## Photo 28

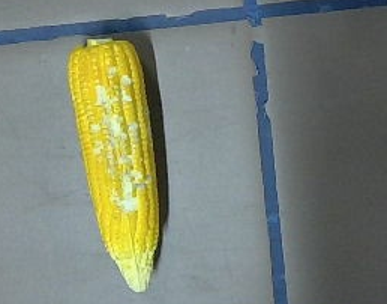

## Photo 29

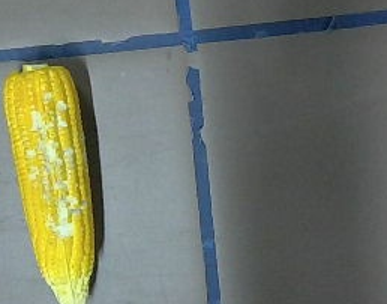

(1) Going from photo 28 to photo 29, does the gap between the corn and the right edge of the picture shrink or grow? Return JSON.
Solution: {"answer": "grow"}
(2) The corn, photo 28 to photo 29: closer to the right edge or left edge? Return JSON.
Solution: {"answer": "left edge"}
